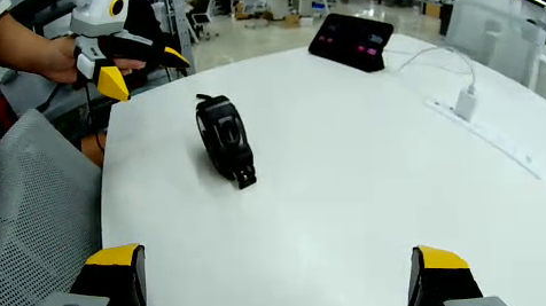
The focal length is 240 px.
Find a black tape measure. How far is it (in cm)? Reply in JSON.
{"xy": [220, 124], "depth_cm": 27.4}
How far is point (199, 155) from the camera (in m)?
0.330
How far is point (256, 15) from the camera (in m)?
4.537
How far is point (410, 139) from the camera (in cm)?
32.1
